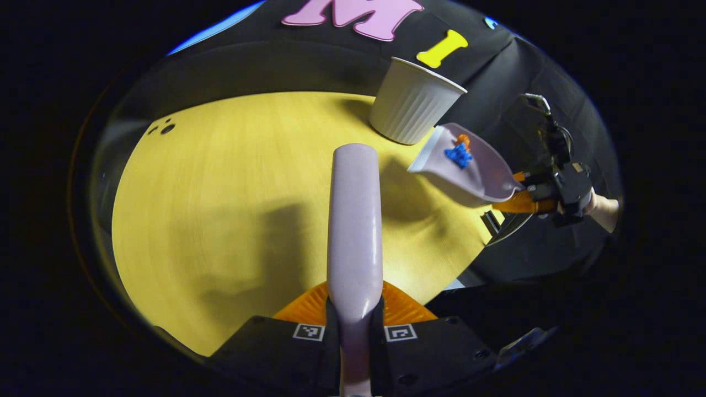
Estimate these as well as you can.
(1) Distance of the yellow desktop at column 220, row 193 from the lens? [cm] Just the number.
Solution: 21.7
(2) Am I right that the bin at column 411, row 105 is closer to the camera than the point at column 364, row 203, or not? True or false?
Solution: false
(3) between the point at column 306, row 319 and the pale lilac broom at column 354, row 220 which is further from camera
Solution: pale lilac broom at column 354, row 220
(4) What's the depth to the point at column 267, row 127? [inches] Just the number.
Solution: 12.7
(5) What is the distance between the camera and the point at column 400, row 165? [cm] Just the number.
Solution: 38.1
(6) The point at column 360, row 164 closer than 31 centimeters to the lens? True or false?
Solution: true
